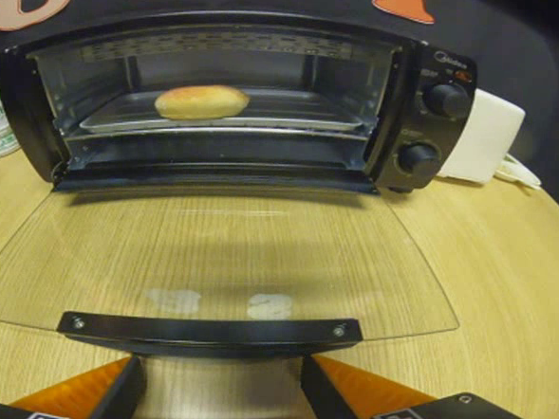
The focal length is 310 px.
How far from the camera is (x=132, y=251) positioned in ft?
0.670

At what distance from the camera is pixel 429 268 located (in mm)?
227

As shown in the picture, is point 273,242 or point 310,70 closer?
point 273,242

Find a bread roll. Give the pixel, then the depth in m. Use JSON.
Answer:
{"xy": [201, 101], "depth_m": 0.220}

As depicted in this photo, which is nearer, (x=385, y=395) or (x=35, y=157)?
(x=385, y=395)

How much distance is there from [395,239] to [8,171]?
1.487 ft

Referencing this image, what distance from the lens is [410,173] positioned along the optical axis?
0.789ft

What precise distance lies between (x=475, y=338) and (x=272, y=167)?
22.8cm

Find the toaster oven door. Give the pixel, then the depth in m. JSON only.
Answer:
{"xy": [214, 259], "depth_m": 0.208}

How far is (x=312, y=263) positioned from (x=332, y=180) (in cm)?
8.4

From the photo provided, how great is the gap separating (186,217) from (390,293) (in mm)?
167

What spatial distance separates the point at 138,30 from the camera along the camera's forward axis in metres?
0.175

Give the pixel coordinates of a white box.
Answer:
[486,136]

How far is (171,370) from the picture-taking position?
14.5 cm

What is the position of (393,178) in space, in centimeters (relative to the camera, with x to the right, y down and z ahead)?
(9.8, -3.3, 25.4)

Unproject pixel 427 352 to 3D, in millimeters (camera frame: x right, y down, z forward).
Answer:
(106, 103, 172)

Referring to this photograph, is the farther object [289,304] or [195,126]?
[195,126]

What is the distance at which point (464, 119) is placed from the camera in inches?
7.73

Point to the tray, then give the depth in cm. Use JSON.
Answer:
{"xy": [289, 114], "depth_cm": 26.0}

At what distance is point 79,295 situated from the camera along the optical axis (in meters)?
0.171

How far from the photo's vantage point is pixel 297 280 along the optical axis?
0.667 ft
